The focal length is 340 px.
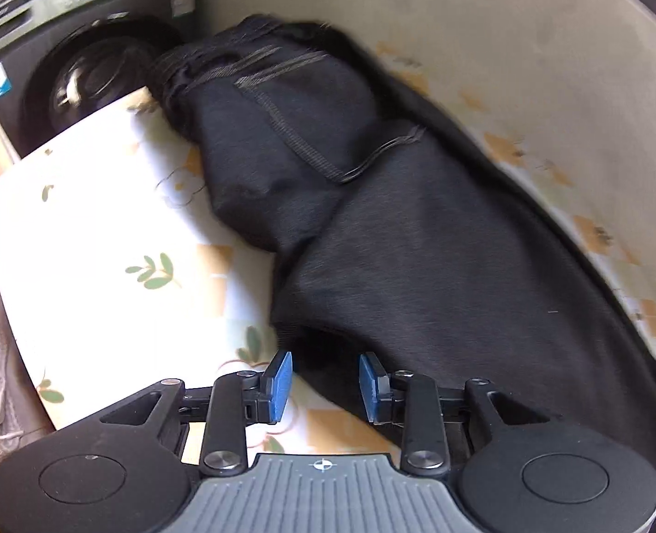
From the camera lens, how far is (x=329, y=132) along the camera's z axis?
30.2 centimetres

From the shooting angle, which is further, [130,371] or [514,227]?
[514,227]

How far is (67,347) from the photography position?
0.679ft

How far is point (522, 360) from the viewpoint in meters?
0.230

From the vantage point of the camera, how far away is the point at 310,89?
12.71 inches

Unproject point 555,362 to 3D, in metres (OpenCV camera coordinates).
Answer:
(0.190, 0.079, 0.234)

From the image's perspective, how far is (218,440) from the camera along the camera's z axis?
0.213 feet

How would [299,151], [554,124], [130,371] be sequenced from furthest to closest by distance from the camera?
[554,124] > [299,151] > [130,371]

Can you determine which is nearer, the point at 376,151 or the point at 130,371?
the point at 130,371

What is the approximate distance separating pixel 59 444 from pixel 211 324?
18.8cm

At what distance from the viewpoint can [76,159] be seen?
0.969ft

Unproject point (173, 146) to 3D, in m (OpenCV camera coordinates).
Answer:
(-0.163, -0.127, 0.322)

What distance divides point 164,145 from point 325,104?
0.568 feet

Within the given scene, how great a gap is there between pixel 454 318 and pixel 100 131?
0.420m

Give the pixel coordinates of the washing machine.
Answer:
(75, 56)

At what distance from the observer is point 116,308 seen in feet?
0.759

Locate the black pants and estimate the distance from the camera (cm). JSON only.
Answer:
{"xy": [375, 222], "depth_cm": 24.2}

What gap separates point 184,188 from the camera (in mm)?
296

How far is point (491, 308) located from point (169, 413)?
24.1 centimetres
